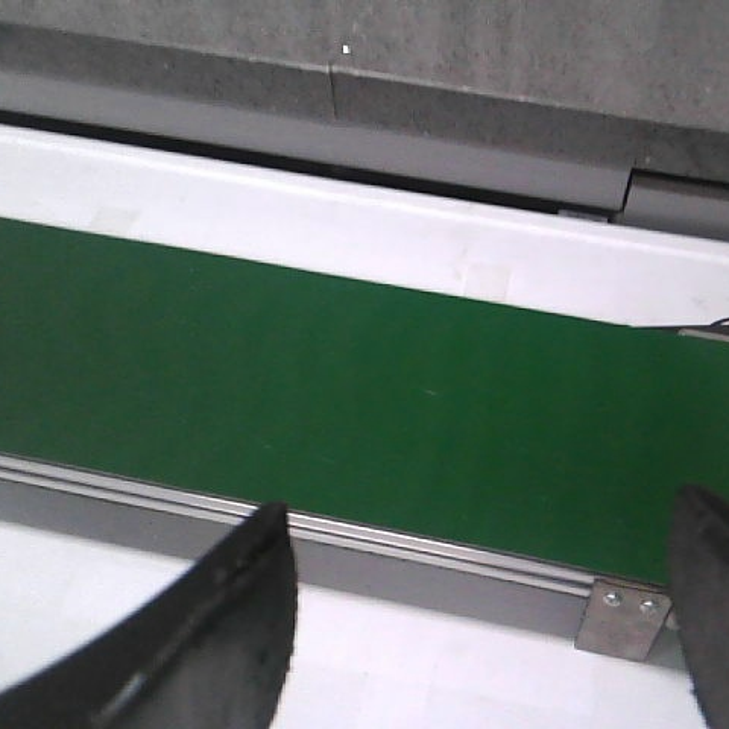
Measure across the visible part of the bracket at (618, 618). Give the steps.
True size ≈ 3.5 cm
Edges: (586, 608), (660, 632)
Apparent size = sqrt((660 - 586)^2 + (632 - 608)^2) = 78 px
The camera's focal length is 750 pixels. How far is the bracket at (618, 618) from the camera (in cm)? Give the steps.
Distance = focal length * true size / apparent size = 750 * 3.5 / 78 = 33.7 cm
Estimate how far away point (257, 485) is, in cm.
33.9
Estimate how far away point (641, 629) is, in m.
0.337
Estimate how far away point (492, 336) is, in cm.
40.6
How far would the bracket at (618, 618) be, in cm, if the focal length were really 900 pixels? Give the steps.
Distance = focal length * true size / apparent size = 900 * 3.5 / 78 = 40.4 cm
